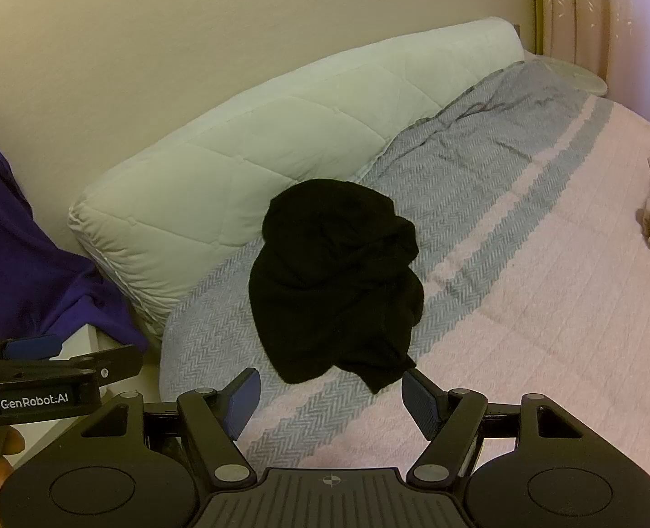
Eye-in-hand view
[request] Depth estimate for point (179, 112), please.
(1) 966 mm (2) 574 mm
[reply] (2)
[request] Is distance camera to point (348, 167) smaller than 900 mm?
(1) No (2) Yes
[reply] (2)
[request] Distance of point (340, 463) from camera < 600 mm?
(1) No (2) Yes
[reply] (2)
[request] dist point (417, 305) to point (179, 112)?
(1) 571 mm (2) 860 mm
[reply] (1)
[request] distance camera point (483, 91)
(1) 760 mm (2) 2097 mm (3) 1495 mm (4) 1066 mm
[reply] (1)
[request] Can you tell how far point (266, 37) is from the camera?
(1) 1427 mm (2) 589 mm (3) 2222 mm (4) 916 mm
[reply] (2)
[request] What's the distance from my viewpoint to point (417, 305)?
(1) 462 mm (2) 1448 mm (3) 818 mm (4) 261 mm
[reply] (1)
